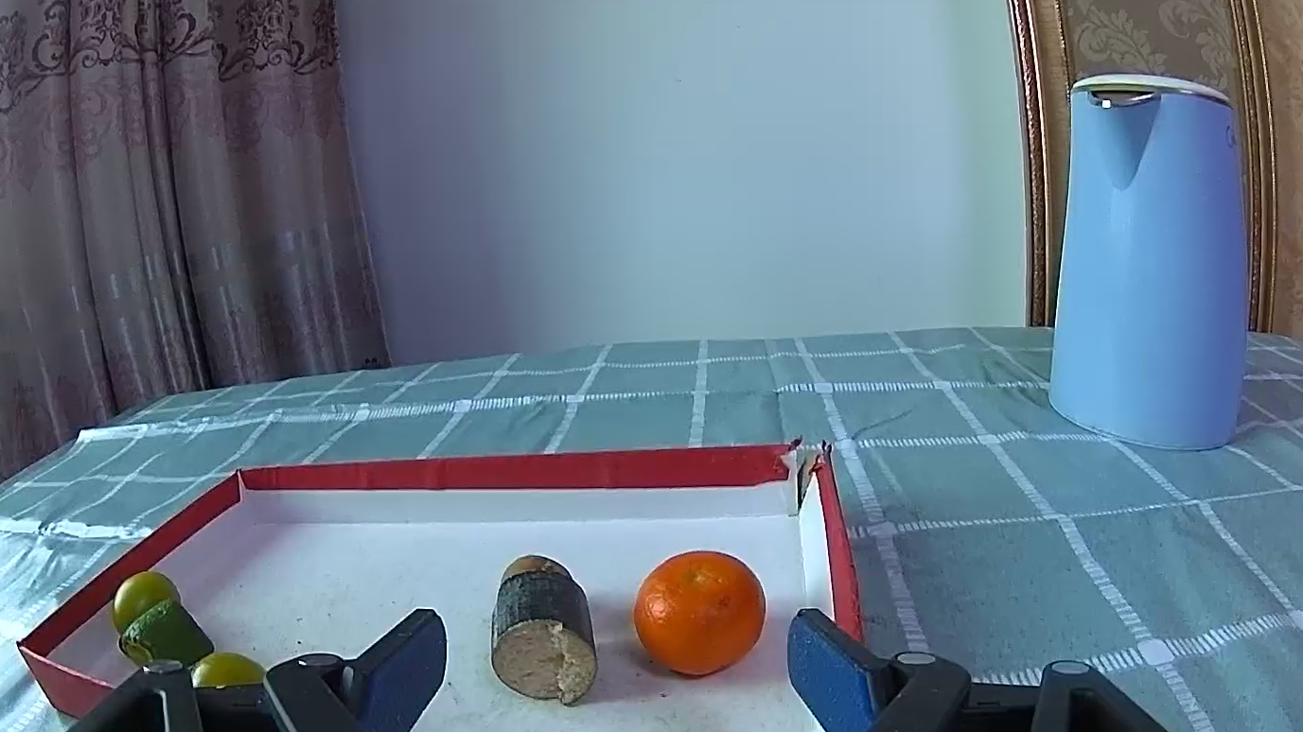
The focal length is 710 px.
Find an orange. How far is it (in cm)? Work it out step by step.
Pixel: (701, 609)
Opposite edges: (641, 641), (758, 582)
Apparent span = √((758 - 641)² + (641 - 582)²) = 131 px
Real span ≈ 4.3 cm
Distance = focal length × real span / apparent span = 710 × 4.3 / 131 = 23.3 cm
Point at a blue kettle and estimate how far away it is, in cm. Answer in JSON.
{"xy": [1148, 362], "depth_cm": 34.0}
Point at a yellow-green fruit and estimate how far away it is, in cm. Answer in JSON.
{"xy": [144, 588], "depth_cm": 25.5}
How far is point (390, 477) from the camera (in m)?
0.36
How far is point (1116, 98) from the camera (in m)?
0.30
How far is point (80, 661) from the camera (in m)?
0.24
